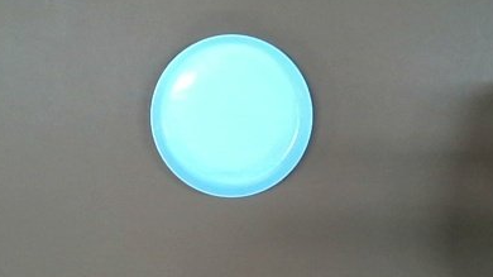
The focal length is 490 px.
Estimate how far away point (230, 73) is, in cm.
56.9
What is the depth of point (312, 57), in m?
0.574
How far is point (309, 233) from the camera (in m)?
0.603
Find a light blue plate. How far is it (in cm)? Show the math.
Pixel: (231, 115)
Edges: (231, 34), (231, 197)
Size in the image = 197 - 34 = 163 px
Physical size: about 18.8 cm
Depth = focal length * physical size / size in the image = 490 * 18.8 / 163 = 56.5 cm
